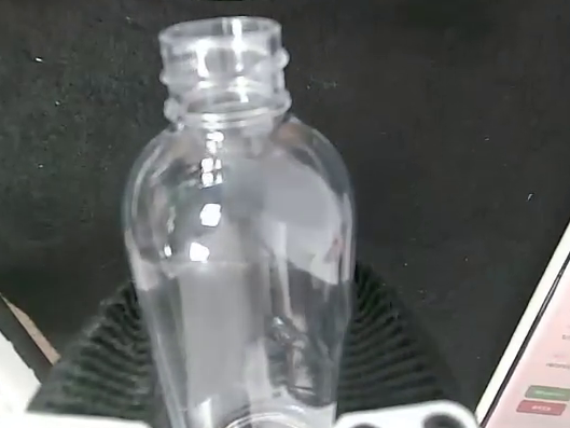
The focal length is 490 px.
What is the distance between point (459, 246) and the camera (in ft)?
0.644

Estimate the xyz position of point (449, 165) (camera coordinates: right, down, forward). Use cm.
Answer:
(6.1, -1.8, 18.0)

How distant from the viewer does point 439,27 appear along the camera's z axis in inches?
6.24

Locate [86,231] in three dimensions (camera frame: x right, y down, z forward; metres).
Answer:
(-0.074, 0.006, 0.182)

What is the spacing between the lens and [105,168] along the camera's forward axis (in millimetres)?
172

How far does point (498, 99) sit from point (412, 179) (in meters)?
0.040

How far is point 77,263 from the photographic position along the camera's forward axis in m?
0.188

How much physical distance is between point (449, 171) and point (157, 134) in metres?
0.107

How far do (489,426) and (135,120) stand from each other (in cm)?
21.1

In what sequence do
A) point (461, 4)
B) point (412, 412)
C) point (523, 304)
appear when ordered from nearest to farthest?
point (412, 412), point (461, 4), point (523, 304)

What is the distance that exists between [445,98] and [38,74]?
13.6 cm

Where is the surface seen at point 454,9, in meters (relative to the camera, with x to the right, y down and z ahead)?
(0.054, -0.065, 0.156)

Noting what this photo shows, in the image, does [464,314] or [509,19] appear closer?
[509,19]

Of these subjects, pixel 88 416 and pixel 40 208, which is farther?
pixel 40 208

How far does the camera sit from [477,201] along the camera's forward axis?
0.615 ft

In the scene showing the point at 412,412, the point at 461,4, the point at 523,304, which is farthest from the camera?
the point at 523,304

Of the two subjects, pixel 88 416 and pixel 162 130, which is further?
pixel 162 130

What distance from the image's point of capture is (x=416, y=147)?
0.579ft

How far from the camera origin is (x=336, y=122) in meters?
0.170

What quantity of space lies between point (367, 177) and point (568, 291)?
0.325 ft

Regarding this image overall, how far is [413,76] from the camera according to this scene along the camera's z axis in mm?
165

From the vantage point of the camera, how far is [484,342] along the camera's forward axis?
21.9 centimetres

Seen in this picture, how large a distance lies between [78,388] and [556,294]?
189 mm
